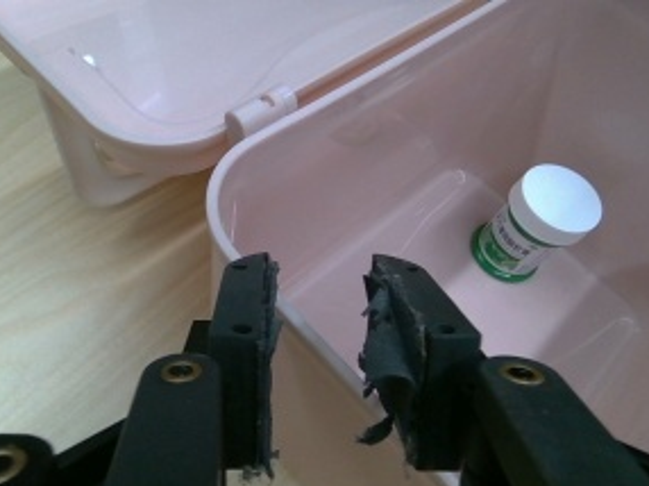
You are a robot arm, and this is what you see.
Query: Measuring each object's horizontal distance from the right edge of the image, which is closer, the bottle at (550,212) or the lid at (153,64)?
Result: The bottle
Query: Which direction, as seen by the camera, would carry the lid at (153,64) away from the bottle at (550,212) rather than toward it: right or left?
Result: Left
